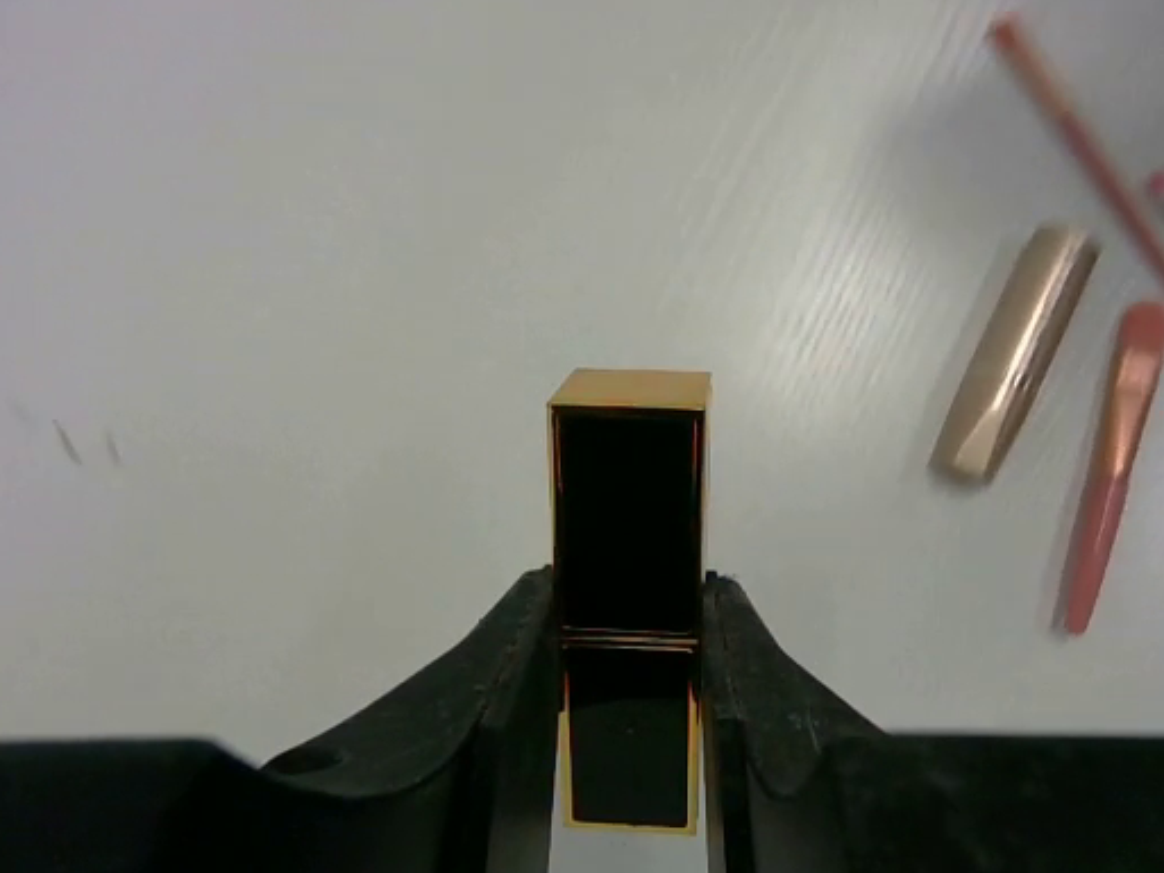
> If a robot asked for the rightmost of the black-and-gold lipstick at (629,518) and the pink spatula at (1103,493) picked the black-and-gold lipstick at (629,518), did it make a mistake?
Yes.
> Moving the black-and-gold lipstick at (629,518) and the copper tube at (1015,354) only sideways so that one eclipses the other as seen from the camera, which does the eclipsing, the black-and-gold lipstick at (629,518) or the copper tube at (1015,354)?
The black-and-gold lipstick.
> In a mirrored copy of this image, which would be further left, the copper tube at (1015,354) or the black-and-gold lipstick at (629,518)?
The copper tube.
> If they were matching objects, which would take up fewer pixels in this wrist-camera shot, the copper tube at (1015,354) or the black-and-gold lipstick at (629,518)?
The copper tube.
